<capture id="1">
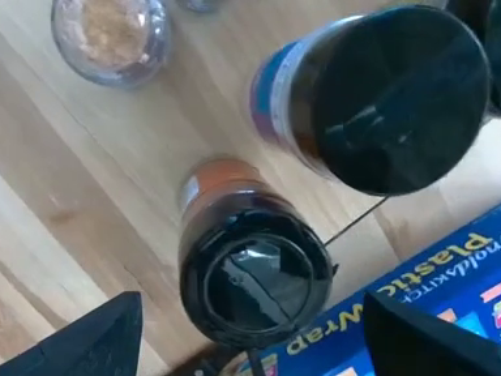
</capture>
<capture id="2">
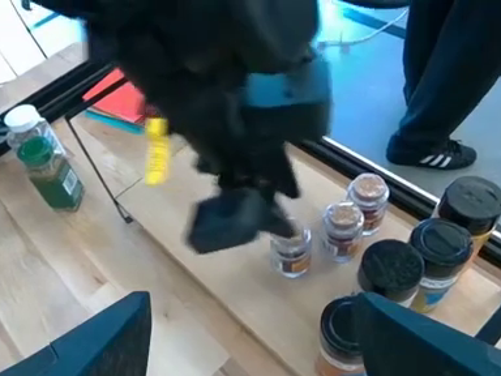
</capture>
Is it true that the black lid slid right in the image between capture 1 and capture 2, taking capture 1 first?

Yes.

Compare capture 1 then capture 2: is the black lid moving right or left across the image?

Right.

